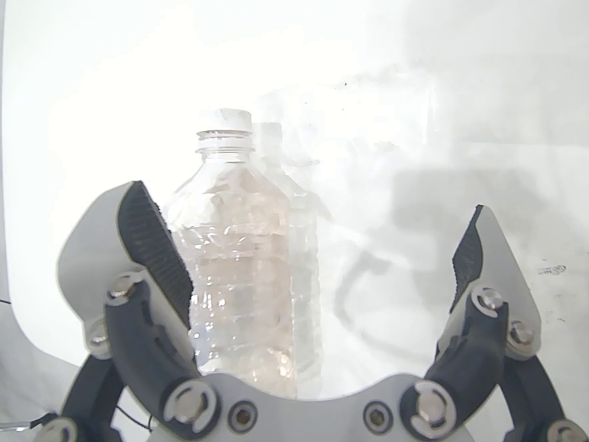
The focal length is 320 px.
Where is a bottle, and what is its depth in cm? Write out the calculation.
Location: (302, 247)
Endpoints: (278, 123), (321, 371)
Size in pixels = √((321 - 278)² + (371 - 123)²) = 252 px
Physical size ≈ 16.3 cm
Depth = focal length · physical size / size in pixels = 320 · 16.3 / 252 = 20.7 cm
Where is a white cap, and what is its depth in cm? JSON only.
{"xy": [217, 120], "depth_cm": 16.2}
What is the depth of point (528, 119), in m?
0.159
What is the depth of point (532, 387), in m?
0.071
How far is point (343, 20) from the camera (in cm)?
18.0
